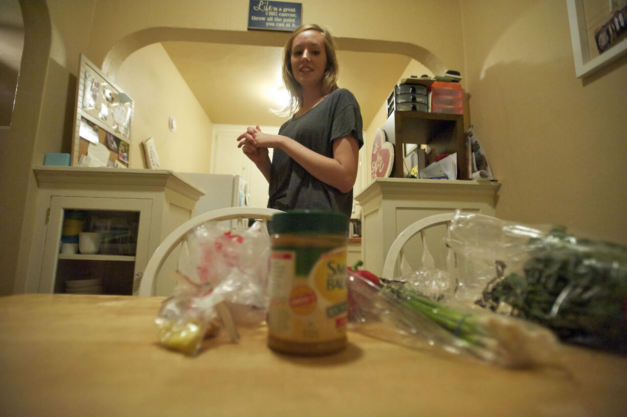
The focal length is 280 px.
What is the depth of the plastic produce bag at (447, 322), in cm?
28.3
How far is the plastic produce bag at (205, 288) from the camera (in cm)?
31.2
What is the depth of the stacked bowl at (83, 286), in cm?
120.3
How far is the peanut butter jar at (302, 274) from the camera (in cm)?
24.9
